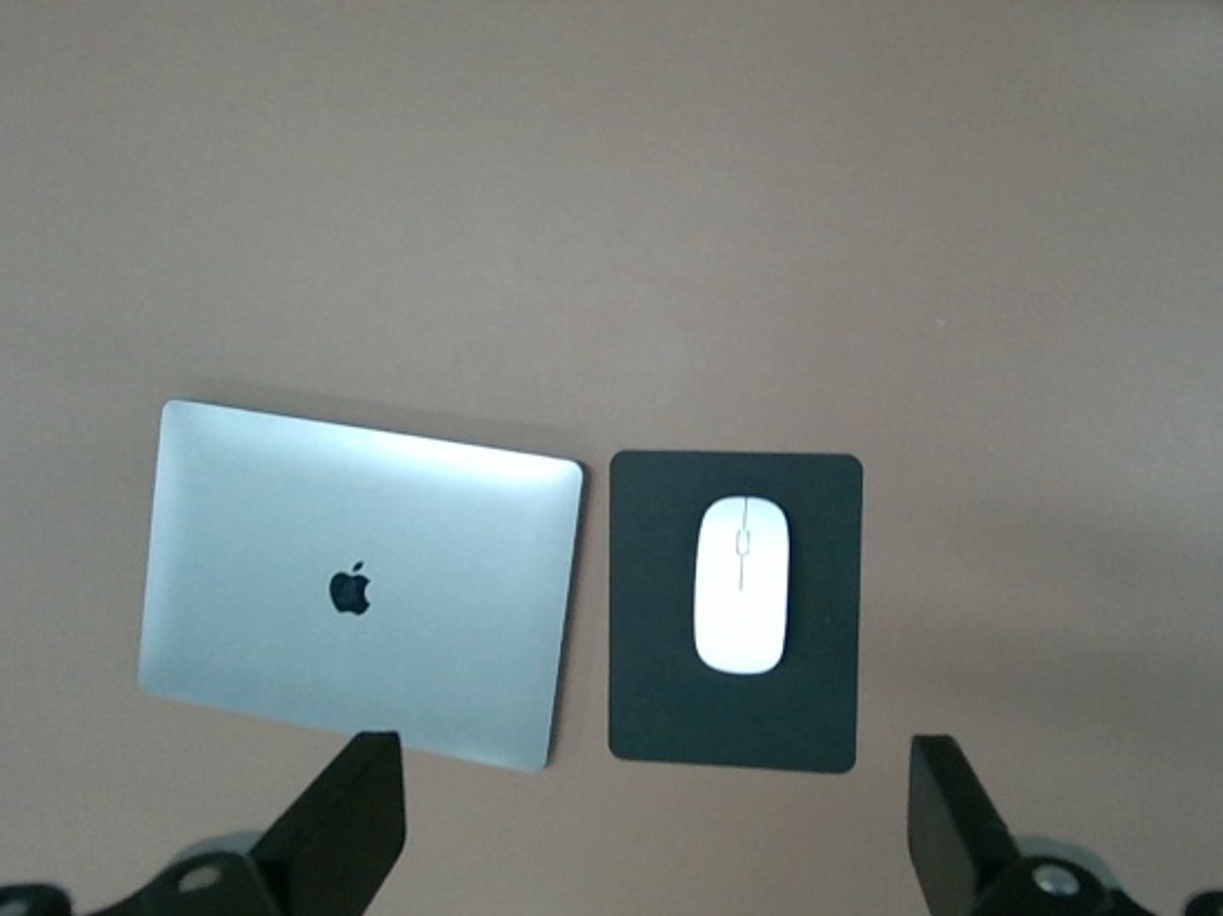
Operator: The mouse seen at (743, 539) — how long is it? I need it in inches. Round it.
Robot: 4 in end to end.
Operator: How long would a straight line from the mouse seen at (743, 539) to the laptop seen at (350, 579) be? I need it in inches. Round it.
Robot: They're about 11 in apart.
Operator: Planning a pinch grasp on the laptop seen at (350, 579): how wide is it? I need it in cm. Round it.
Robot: I'd put it at 21 cm.
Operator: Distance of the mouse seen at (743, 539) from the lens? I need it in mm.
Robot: Maybe 547 mm.
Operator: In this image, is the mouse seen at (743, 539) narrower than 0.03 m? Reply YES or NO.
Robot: NO
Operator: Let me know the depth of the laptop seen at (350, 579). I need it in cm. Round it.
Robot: It's roughly 58 cm from the lens.
